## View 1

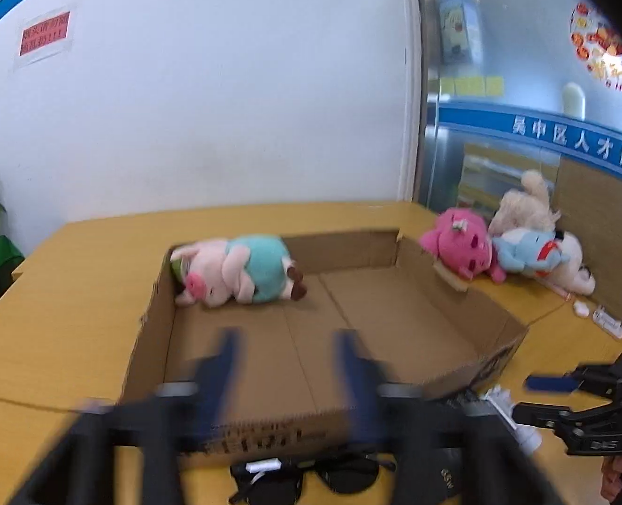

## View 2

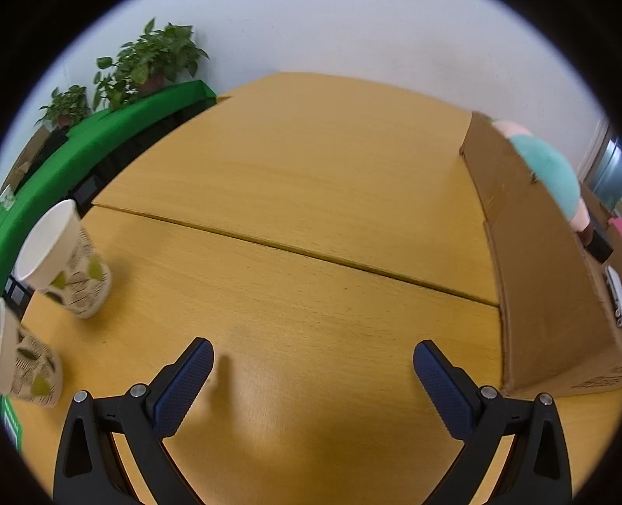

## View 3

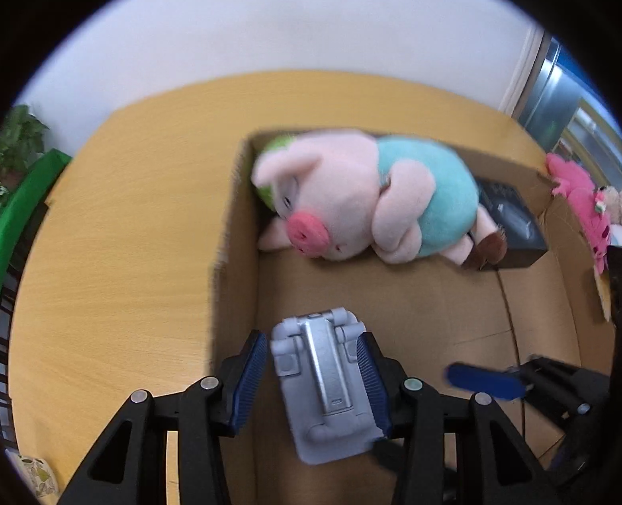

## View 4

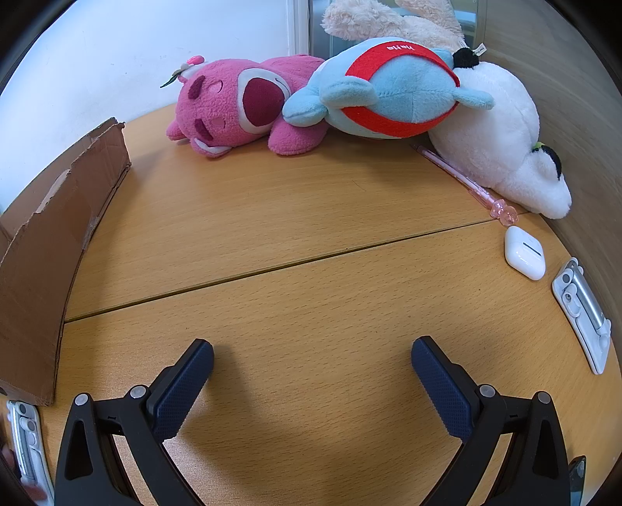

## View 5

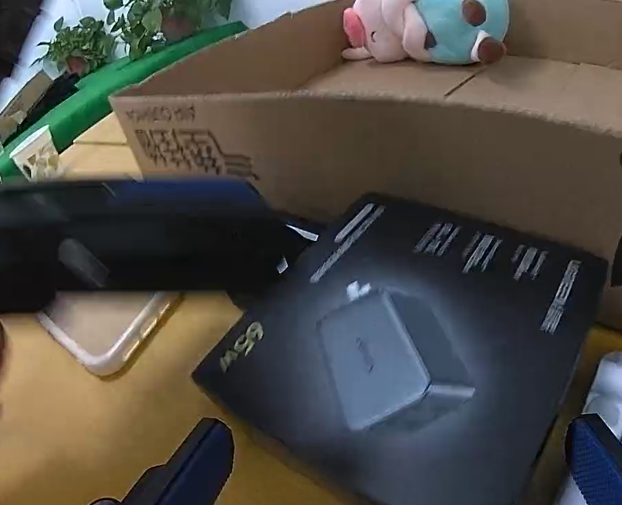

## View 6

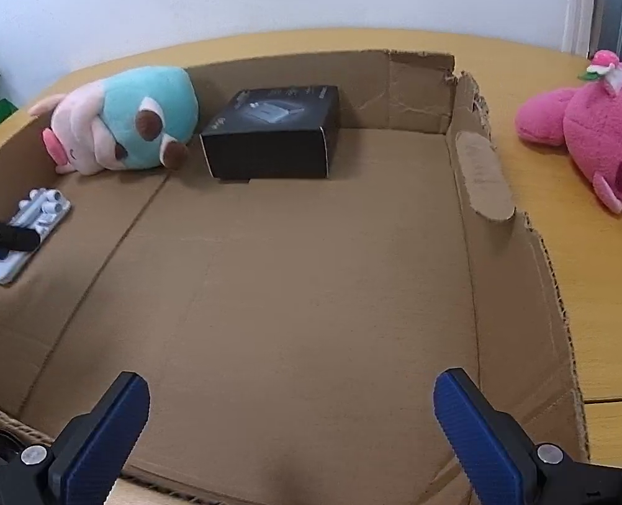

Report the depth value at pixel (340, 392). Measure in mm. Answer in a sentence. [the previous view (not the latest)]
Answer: Seen from the camera, pixel (340, 392) lies at a depth of 107 mm.
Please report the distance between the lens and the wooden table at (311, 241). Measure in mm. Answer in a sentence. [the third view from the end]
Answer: The wooden table at (311, 241) has a depth from the camera of 172 mm.
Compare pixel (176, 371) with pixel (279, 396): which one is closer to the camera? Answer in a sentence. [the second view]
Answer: From the camera's viewpoint, the closer of pixel (176, 371) and pixel (279, 396) is pixel (176, 371).
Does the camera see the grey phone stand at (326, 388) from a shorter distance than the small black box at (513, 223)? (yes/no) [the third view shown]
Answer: Yes
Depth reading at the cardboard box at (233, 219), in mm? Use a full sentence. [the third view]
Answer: The distance between the camera and the cardboard box at (233, 219) comes out to 156 mm.
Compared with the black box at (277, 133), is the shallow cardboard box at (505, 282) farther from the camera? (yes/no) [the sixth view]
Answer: No
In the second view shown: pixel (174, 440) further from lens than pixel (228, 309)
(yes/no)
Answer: No
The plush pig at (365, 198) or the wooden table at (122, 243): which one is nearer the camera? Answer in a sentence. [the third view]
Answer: Of the plush pig at (365, 198) and the wooden table at (122, 243), the one in front from the camera's view is the plush pig.
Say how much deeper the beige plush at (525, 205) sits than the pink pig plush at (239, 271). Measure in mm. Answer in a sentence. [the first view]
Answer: Compared with the pink pig plush at (239, 271), the beige plush at (525, 205) is farther from the lens by 165 mm.
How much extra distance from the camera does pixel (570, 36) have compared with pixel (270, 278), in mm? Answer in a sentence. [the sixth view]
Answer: With pixel (270, 278) set to zero depth, pixel (570, 36) sits at 384 mm.
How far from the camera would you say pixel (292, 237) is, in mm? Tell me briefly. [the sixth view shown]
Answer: In camera coordinates, pixel (292, 237) has a depth of 260 mm.
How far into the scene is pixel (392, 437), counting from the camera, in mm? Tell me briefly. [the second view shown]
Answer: Measured from the camera, pixel (392, 437) is 94 mm away.
